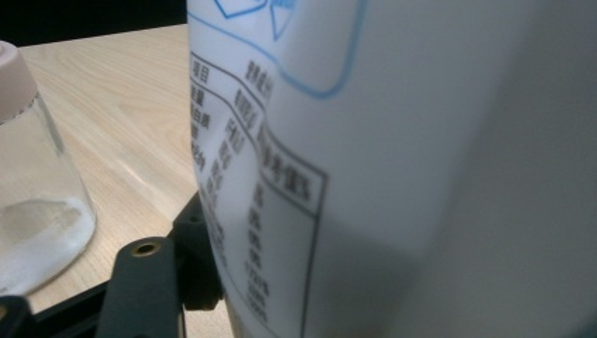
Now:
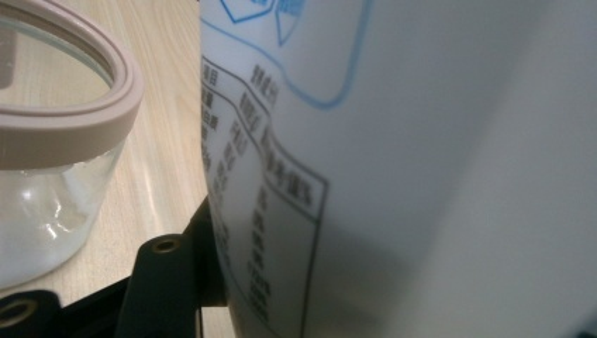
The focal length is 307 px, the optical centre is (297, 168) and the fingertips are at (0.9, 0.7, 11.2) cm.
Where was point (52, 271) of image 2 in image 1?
[66, 268]
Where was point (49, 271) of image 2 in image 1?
[63, 268]
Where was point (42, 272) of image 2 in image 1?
[57, 270]
